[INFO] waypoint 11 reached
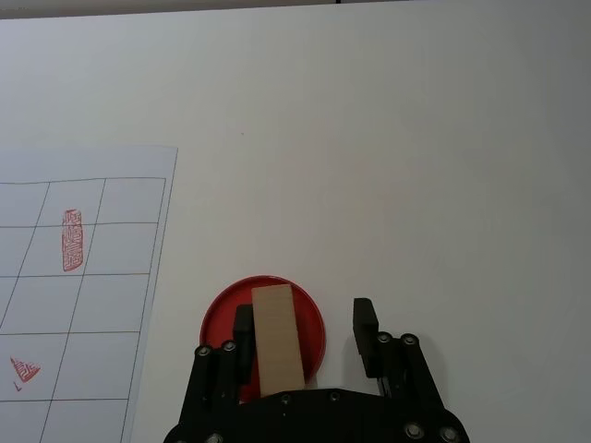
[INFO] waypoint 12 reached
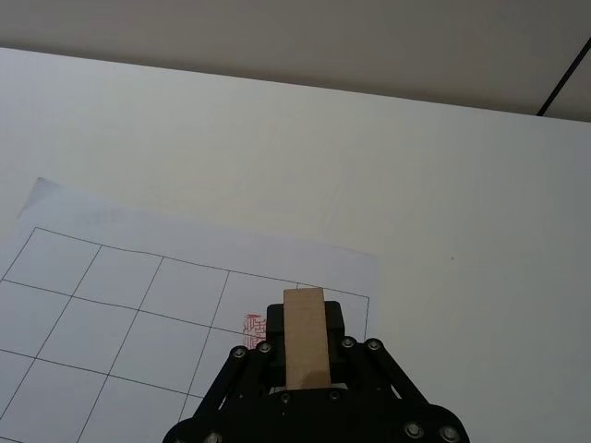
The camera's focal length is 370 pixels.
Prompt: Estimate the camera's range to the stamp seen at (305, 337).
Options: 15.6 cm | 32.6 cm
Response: 15.6 cm

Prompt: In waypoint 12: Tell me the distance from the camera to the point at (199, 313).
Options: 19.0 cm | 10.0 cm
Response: 19.0 cm

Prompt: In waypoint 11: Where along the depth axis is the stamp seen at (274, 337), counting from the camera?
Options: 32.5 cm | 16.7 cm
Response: 16.7 cm

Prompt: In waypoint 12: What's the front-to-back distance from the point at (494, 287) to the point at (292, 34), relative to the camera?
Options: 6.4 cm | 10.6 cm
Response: 6.4 cm

